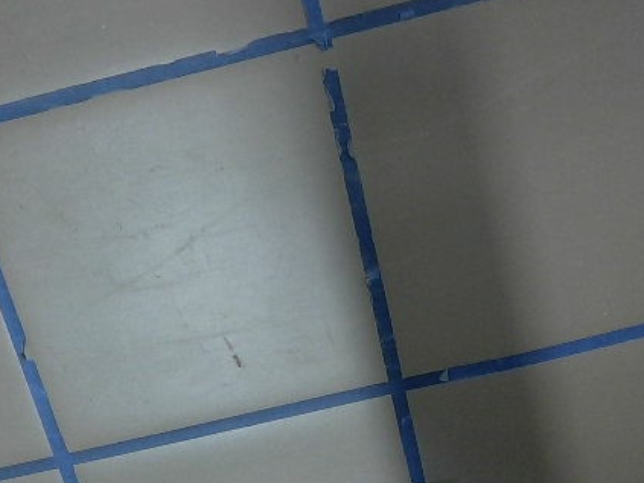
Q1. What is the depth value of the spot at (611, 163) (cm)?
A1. 45.2 cm

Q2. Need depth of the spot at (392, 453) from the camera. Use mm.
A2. 498 mm

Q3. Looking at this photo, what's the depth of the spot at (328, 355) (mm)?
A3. 476 mm

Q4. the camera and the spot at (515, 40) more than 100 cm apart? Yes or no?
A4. no

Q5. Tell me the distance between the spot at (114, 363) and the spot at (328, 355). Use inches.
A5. 5.7 in

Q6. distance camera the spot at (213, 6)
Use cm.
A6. 41.3 cm

